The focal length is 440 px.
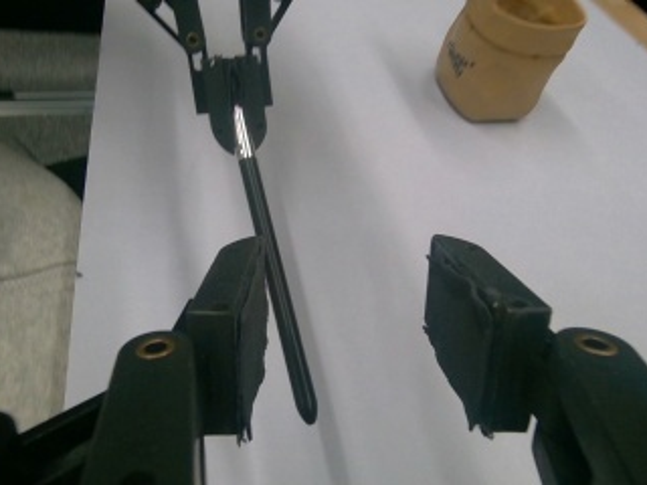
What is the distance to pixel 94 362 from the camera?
18.8 cm

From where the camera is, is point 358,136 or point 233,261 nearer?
point 233,261

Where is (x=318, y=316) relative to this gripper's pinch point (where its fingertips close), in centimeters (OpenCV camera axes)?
(-0.8, 3.0, 10.5)

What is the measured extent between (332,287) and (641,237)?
207 mm

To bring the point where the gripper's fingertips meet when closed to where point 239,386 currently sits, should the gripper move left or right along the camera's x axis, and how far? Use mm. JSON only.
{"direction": "left", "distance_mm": 19}

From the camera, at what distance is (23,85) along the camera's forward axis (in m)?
1.33

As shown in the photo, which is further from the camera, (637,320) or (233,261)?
(637,320)

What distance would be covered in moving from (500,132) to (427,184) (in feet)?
0.29

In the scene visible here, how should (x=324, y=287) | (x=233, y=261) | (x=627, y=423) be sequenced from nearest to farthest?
1. (x=627, y=423)
2. (x=233, y=261)
3. (x=324, y=287)

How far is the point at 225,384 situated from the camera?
0.234ft

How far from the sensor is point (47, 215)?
0.29 metres

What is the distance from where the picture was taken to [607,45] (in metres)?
0.43

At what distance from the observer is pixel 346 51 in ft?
1.19

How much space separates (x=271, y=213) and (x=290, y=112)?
9.2 cm

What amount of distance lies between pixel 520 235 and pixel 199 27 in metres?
0.21

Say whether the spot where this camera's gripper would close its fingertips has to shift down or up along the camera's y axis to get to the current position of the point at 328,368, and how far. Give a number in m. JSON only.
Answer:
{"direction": "down", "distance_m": 0.052}

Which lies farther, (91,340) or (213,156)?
(213,156)

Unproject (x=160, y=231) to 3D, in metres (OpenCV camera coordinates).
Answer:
(-0.088, -0.006, 0.233)

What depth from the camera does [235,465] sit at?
17.3cm

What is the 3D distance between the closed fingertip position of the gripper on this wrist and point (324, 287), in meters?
0.12

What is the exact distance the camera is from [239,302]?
0.243ft

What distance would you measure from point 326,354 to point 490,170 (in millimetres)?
177

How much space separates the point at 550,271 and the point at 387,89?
177 millimetres

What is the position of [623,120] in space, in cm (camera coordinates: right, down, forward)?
(24.2, -9.9, 36.0)

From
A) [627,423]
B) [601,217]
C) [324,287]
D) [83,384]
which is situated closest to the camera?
[627,423]

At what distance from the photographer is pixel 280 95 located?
0.32 meters

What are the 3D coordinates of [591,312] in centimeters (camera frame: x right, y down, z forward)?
(14.6, 3.8, 24.4)
